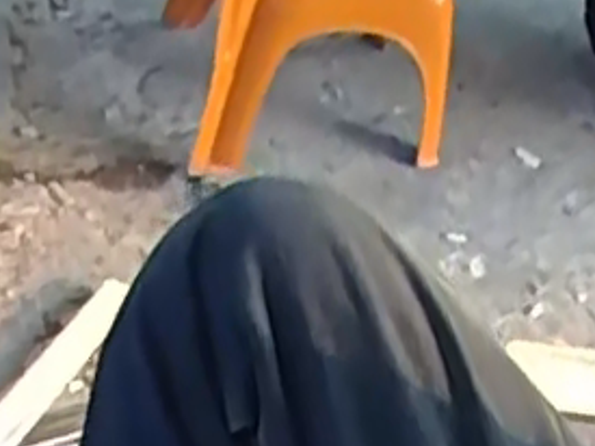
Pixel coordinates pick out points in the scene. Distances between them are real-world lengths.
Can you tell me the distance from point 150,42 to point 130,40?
29mm

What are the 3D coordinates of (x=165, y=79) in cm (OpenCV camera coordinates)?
(-16.5, -18.0, 158.9)

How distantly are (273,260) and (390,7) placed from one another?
92.8 centimetres

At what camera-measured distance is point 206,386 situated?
542 millimetres

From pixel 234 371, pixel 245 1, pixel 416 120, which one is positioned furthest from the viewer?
pixel 416 120

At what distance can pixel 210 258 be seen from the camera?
21.50 inches

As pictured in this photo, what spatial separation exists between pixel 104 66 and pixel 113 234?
1.259 feet

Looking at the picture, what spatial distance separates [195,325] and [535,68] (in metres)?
1.230

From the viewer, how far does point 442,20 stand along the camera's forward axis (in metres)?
1.434

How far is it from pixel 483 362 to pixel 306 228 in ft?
0.311

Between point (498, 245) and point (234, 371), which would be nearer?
point (234, 371)

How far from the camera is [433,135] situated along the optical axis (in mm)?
1463

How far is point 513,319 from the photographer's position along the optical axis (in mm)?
1269

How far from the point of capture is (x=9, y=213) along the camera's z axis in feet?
4.396

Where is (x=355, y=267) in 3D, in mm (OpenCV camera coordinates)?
(25, 19, 546)

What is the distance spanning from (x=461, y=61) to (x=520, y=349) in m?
0.536

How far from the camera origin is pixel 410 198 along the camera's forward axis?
1425 mm

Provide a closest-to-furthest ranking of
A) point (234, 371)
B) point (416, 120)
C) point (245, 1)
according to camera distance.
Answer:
point (234, 371) < point (245, 1) < point (416, 120)

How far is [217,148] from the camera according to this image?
4.669ft

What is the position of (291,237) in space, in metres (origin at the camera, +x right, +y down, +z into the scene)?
(-0.003, 0.006, 0.552)

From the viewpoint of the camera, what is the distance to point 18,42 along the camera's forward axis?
1.608 m
